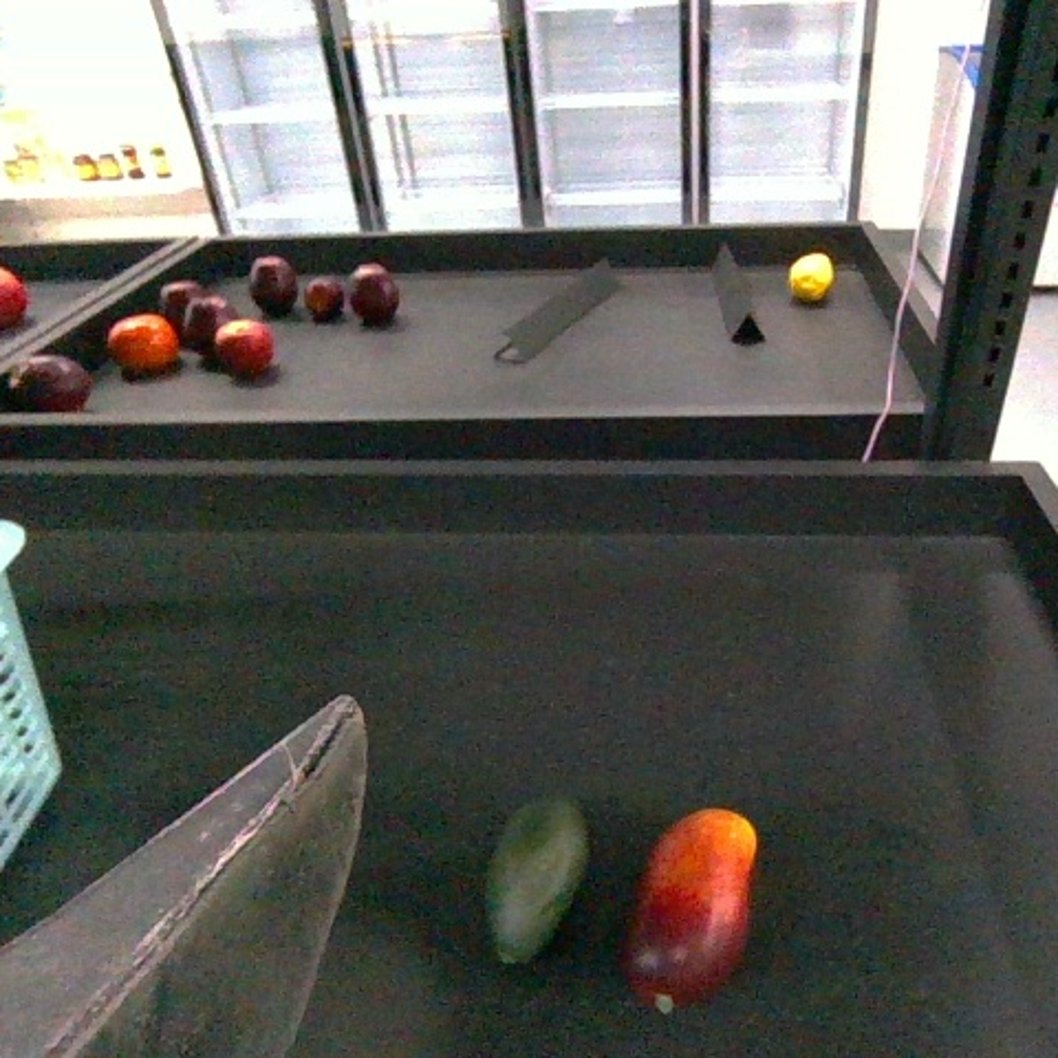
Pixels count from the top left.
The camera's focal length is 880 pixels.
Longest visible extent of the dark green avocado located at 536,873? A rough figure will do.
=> roughly 0.10 m
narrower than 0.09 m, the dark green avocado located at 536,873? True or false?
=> true
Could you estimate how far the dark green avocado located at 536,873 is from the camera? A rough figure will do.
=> roughly 0.49 m
